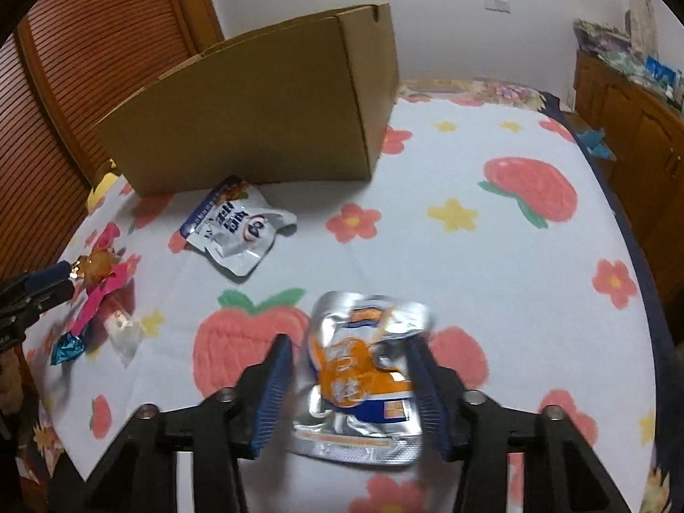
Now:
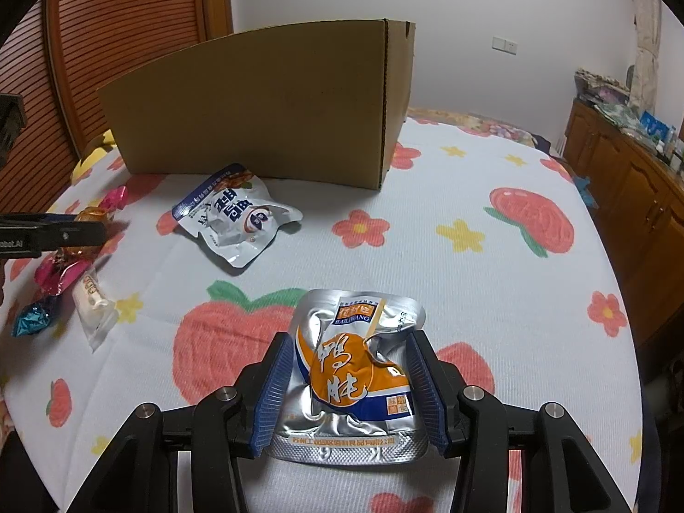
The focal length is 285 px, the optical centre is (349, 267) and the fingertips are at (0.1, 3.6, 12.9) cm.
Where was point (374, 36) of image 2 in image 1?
[329, 35]
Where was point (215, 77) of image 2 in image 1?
[195, 101]
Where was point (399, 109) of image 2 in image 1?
[383, 94]
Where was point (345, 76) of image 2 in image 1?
[311, 79]
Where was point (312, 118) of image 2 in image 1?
[291, 124]
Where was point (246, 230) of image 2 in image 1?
[245, 240]
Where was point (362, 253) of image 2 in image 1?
[354, 247]
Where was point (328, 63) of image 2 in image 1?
[293, 69]
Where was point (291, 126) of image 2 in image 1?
[274, 134]
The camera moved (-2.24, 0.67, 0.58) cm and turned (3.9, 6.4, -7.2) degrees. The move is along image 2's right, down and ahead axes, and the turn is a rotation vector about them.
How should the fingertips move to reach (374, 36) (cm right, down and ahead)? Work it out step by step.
Same point in image 1: (329, 35)
Lens distortion: too large to triangulate
Depth by eye: about 11.6 cm
Right of the camera: about 1.3 cm
Down from the camera: about -12.5 cm
Offset = (right, down, depth) - fingertips = (1.3, -12.5, 11.6) - (0.1, 3.6, 12.9) = (1.2, -16.1, -1.3) cm
Between the fingers? no
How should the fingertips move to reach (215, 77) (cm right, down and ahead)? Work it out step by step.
Same point in image 1: (195, 101)
Lens distortion: large, but it has little effect on this depth
Corrected for the turn = (195, 101) rotated by (-3.9, -6.4, 7.2) degrees = (181, 96)
Disparity in x = 181 - 215 = -34 px
Pixels from centre = 181 - 349 = -168 px
Depth = (focal length * move right - pixels from centre * move ahead) / disparity = (285 * (-2.24) - (-168) * 0.58) / (-34) = (-638.4 - (-97.44)) / (-34) = -540.96 / (-34) = 15.9 cm
Right of the camera: about -10.0 cm
Down from the camera: about -14.1 cm
Offset = (right, down, depth) - fingertips = (-10.0, -14.1, 15.9) - (0.1, 3.6, 12.9) = (-10.1, -17.7, 3.0) cm
Between the fingers? no
